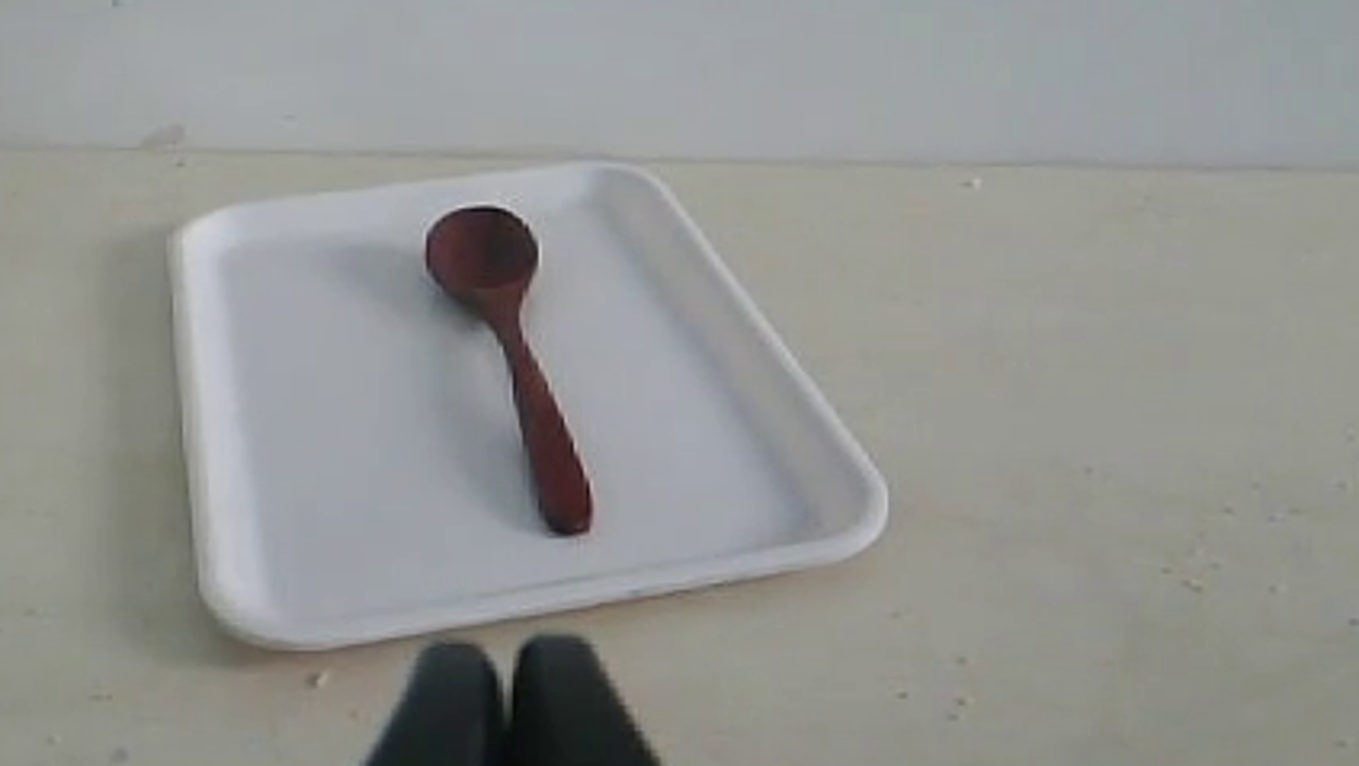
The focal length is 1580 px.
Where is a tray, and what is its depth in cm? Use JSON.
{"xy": [334, 434], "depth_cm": 50.1}
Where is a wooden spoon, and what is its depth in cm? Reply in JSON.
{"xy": [517, 354], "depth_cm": 52.8}
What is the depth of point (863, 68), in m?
0.649
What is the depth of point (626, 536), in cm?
45.5
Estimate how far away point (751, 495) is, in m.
0.470
